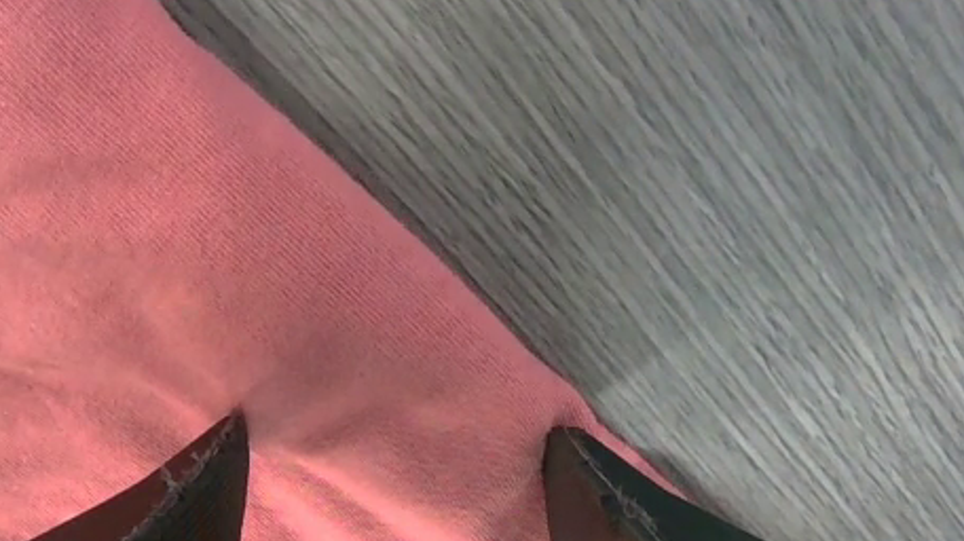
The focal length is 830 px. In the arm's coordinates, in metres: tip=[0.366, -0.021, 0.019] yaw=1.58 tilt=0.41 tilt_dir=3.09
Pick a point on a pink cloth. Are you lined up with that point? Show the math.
Pink cloth: pixel (96, 254)
Spot straight below the gripper: (401, 444)
Gap right in the picture ≈ -0.050 m
Gap up in the picture ≈ 0.036 m
Picture right, in the arm's axes = (cos(yaw), sin(yaw)) = (cos(1.58), sin(1.58)) = (-0.009, 1.000)
Picture up, in the arm's axes = (-sin(yaw), cos(yaw)) = (-1.000, -0.009)
Move = gap right * picture right + gap up * picture up = -0.050 * (-0.009, 1.000) + 0.036 * (-1.000, -0.009) = (-0.036, -0.050) m
New position = tip + move = (0.366, -0.021) + (-0.036, -0.050) = (0.330, -0.071) m
Distance to move = sqrt((-0.036)^2 + (-0.050)^2) = 0.062 m
Lined up (within 0.02 m)? 0.062 >= 0.02, so no
